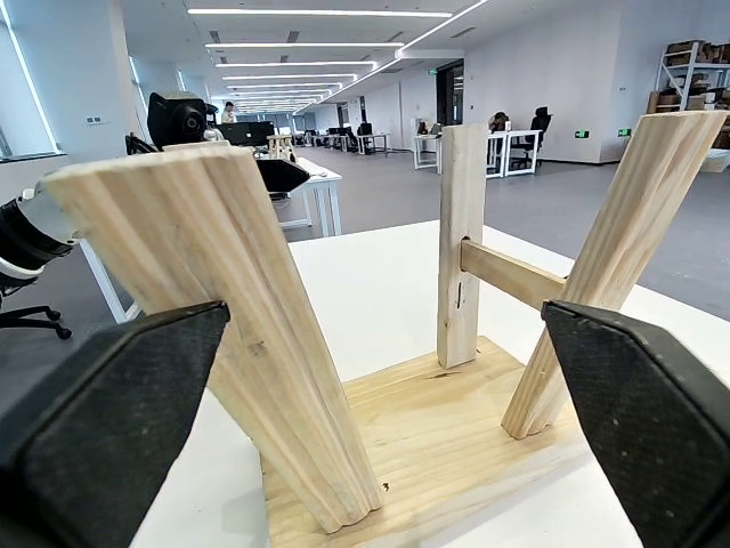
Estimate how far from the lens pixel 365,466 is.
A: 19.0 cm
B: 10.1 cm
A
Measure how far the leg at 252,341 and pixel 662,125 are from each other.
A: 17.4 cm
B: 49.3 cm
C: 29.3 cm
A
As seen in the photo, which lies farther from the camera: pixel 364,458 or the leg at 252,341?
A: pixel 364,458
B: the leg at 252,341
A
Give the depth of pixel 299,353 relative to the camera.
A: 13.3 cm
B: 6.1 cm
A
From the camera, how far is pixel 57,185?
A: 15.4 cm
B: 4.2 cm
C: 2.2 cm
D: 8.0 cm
D
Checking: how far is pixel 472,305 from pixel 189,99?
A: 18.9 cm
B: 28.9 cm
B
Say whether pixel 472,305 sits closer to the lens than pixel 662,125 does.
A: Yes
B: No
B
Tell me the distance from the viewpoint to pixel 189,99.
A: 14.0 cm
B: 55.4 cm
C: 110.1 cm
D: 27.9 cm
D
